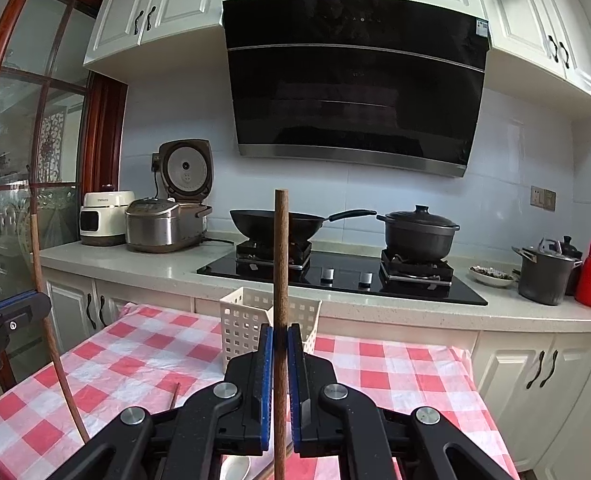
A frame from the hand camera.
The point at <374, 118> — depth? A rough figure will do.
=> It's about 96 cm away.
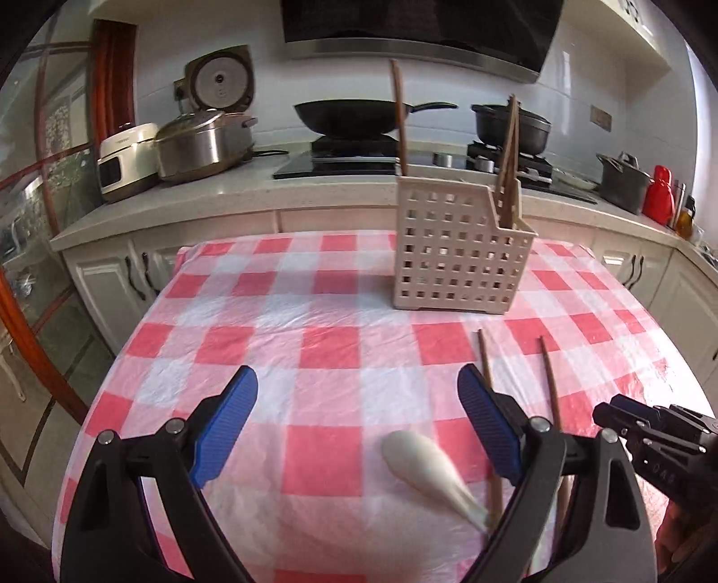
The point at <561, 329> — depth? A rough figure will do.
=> It's about 27 cm away.
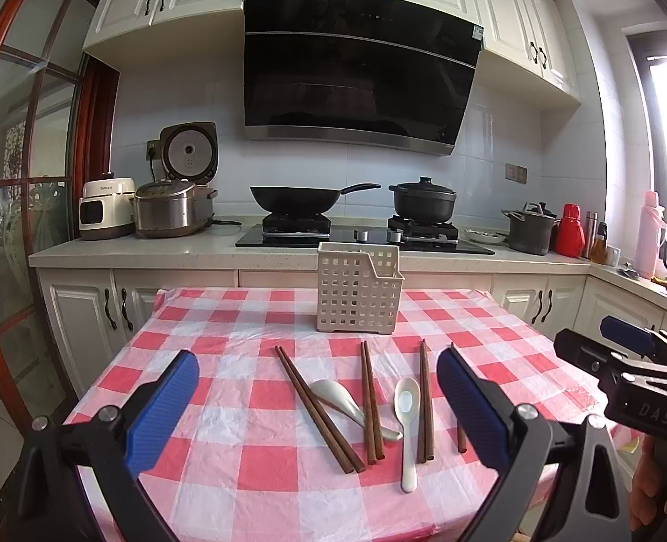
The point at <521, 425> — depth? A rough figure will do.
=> It's about 6 cm away.
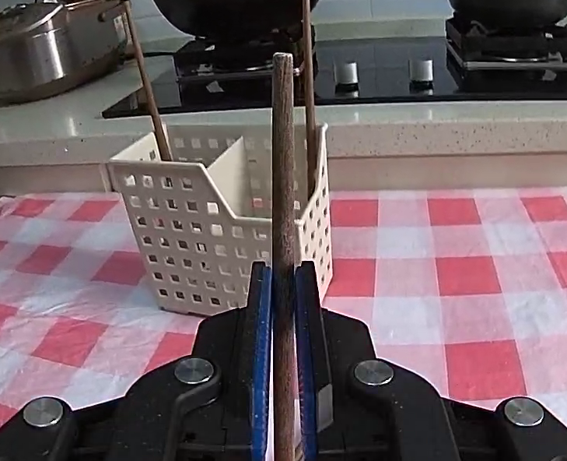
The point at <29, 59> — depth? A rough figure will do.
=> It's about 77 cm away.
